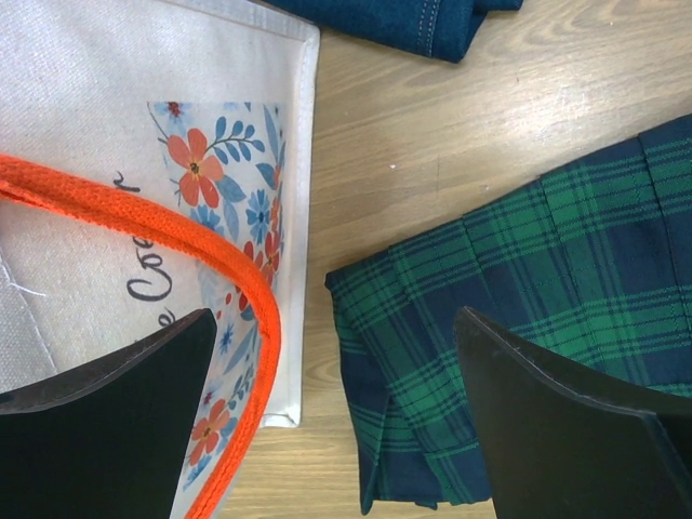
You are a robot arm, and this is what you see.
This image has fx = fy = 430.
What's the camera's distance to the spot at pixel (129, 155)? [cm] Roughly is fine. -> 17 cm
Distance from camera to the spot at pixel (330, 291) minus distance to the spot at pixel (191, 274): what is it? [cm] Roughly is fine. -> 13 cm
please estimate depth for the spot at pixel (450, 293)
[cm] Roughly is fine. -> 30 cm
